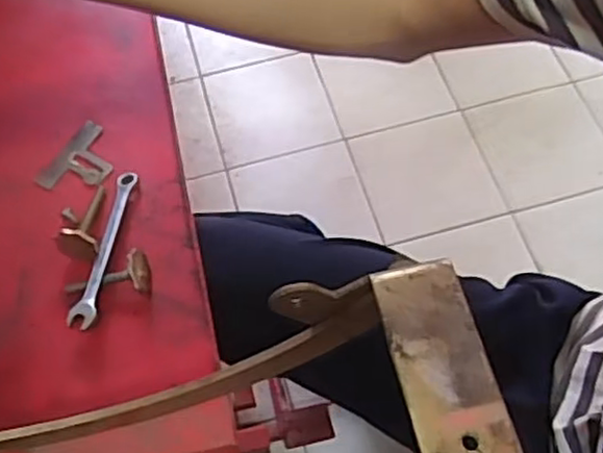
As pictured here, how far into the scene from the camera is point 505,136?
1.186m

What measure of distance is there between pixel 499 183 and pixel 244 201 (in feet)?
1.374

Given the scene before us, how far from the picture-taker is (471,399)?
23.1cm

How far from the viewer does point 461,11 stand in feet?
1.253

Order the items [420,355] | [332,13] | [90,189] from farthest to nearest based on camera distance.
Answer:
[90,189] → [332,13] → [420,355]

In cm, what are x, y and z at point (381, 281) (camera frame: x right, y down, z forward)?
(2.8, 1.9, 25.4)

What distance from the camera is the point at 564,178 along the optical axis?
116.1cm

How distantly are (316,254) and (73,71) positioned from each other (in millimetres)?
275

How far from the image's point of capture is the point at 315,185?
3.816 ft

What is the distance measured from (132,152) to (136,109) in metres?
0.041

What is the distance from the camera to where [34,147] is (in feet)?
2.014

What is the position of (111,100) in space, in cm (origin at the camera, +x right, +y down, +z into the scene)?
(-16.5, -11.0, 61.0)

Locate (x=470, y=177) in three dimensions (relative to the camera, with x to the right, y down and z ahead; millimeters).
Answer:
(278, -81, 1177)

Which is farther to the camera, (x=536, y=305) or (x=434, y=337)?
(x=536, y=305)

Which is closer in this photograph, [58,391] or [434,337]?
[434,337]

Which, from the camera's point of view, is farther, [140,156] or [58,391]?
[140,156]

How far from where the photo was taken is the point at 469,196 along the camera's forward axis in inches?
46.04

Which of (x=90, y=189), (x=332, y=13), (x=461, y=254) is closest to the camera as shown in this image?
(x=332, y=13)

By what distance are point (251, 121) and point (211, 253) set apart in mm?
642

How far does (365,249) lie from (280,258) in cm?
7.4

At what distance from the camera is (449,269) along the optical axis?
255 mm

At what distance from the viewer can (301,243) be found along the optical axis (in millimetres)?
592

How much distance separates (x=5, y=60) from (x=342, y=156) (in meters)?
0.632
